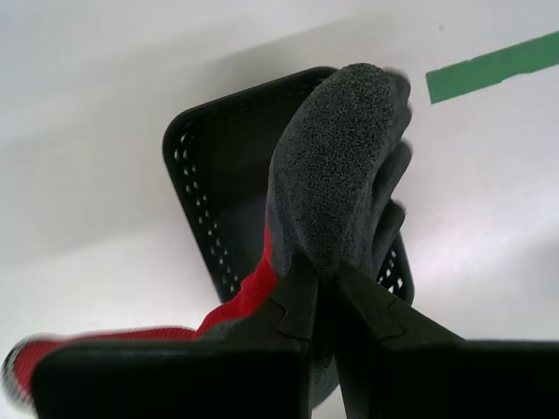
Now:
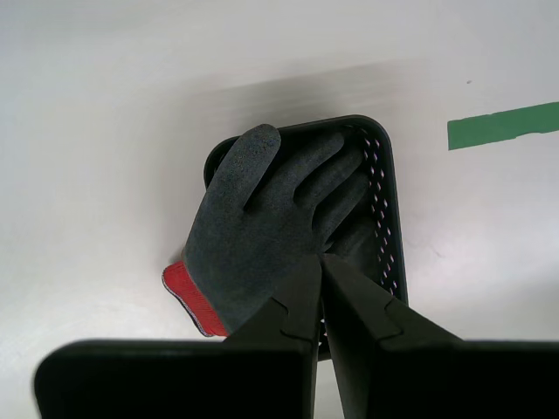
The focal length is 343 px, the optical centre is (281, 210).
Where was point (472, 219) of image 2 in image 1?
[469, 177]
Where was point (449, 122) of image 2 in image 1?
[427, 74]
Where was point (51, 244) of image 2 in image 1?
[16, 263]
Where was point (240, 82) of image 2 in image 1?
[197, 60]
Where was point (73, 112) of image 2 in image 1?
[23, 115]
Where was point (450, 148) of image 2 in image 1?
[432, 102]
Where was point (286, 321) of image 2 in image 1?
on the gripper
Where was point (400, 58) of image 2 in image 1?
[364, 12]
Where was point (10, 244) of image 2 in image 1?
out of view
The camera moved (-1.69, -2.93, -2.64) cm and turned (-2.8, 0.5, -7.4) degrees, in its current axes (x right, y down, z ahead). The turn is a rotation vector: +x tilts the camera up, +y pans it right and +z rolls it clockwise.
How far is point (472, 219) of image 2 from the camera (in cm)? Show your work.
Match in image 1: (469, 177)
Lens distortion: small
With the camera's turn undone = (469, 177) rotated by (2.8, -0.5, 7.4) degrees = (470, 185)
Parallax in y = 185 - 219 = -34 px
Pixels from centre = 185 - 210 = -25 px
Depth = (focal length · move down - pixels from centre · move ahead) / parallax = (343 · (-2.93) - (-25) · (-2.64)) / (-34) = (-1004.99 - 66) / (-34) = -1070.99 / (-34) = 31.5 cm
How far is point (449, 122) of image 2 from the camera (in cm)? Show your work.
Match in image 1: (427, 74)
Lens distortion: small
With the camera's turn undone = (427, 74) rotated by (2.8, -0.5, 7.4) degrees = (444, 75)
Parallax in y = 75 - 122 = -47 px
Pixels from centre = 75 - 210 = -135 px
Depth = (focal length · move down - pixels from centre · move ahead) / parallax = (343 · (-2.93) - (-135) · (-2.64)) / (-47) = (-1004.99 - 356.4) / (-47) = -1361.39 / (-47) = 29.0 cm
